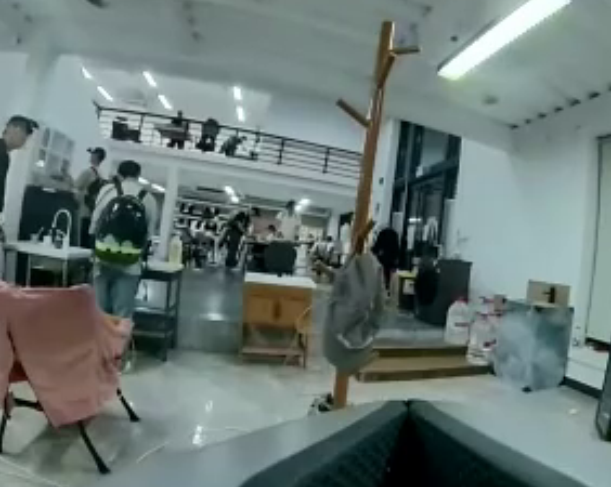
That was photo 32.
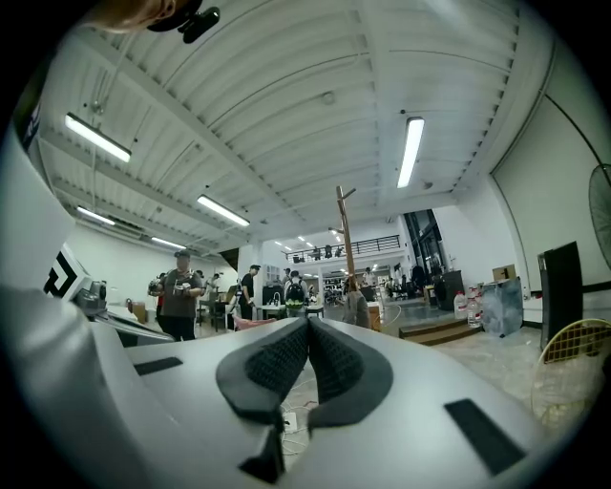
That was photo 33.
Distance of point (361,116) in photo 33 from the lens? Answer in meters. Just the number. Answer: 1.42
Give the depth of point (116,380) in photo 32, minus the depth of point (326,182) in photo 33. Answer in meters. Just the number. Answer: -0.86
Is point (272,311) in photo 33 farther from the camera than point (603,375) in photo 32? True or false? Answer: True
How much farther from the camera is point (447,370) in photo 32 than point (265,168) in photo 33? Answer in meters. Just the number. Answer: 0.83
